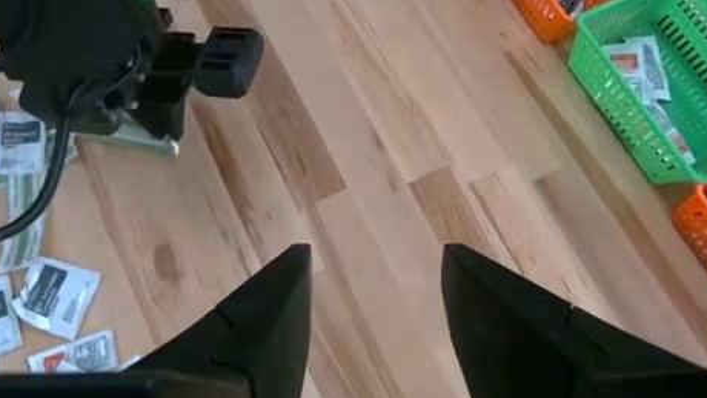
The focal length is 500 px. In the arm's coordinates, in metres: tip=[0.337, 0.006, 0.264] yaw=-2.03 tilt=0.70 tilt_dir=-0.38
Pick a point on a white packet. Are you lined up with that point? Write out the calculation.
White packet: pixel (53, 301)
Spot straight below the gripper: (376, 325)
Error right in the picture ≈ -0.241 m
Error up in the picture ≈ 0.014 m
Picture right, in the arm's axes = (cos(yaw), sin(yaw)) = (cos(-2.03), sin(-2.03)) = (-0.443, -0.896)
Picture up, in the arm's axes = (-sin(yaw), cos(yaw)) = (0.896, -0.443)
Move = error right × picture right + error up × picture up = -0.241 × (-0.443, -0.896) + 0.014 × (0.896, -0.443) = (0.119, 0.210) m
Goal = tip + move = (0.337, 0.006) + (0.119, 0.210) = (0.456, 0.216) m
Length of the move = √(0.119² + 0.210²) = 0.241 m
Lined up (within 0.02 m)? 0.241 ≥ 0.02, so no
